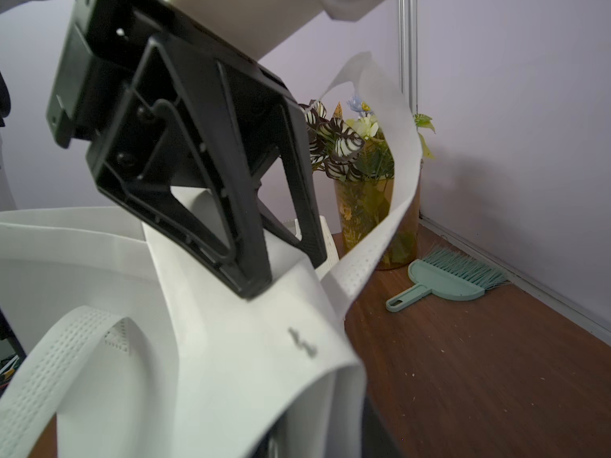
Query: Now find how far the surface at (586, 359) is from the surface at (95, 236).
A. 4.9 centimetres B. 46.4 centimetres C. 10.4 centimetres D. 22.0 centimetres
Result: B
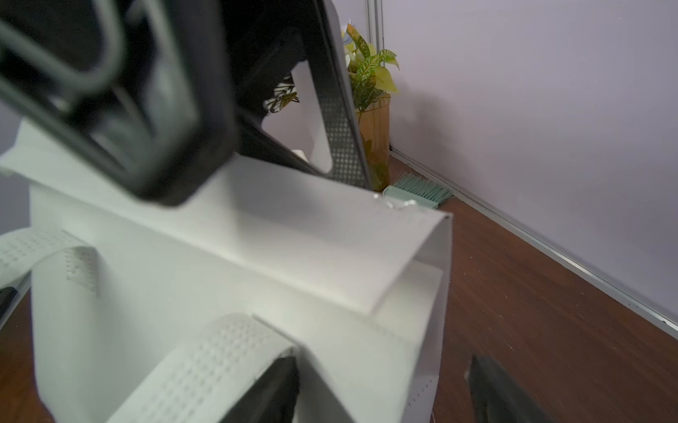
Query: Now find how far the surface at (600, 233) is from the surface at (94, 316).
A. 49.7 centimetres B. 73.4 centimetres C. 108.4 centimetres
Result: A
